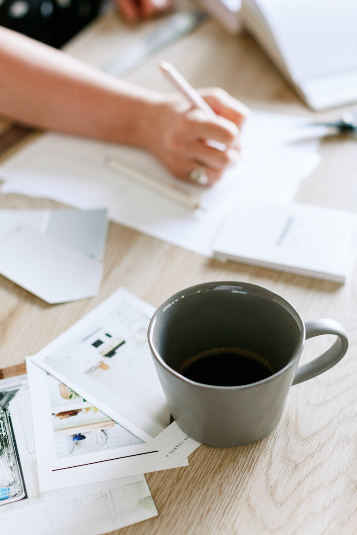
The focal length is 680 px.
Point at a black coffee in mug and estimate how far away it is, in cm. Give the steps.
Position in the image: (226, 367)
Endpoints: (178, 369), (271, 367)
Apparent size = √((271 - 178)² + (369 - 367)²) = 93 px
Physical size ≈ 6.2 cm
Distance from the camera = focal length · physical size / apparent size = 680 · 6.2 / 93 = 45.3 cm
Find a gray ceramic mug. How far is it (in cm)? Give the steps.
Position in the image: (242, 331)
Endpoints: (159, 377), (343, 329)
Apparent size = √((343 - 159)² + (377 - 329)²) = 190 px
Physical size ≈ 12.1 cm
Distance from the camera = focal length · physical size / apparent size = 680 · 12.1 / 190 = 43.3 cm
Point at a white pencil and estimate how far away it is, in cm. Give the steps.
Position in the image: (154, 184)
Endpoints: (105, 160), (200, 206)
Apparent size = √((200 - 105)² + (206 - 160)²) = 106 px
Physical size ≈ 10.3 cm
Distance from the camera = focal length · physical size / apparent size = 680 · 10.3 / 106 = 66.1 cm
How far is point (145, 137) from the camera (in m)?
0.715
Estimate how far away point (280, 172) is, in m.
0.666
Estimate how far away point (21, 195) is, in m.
0.665
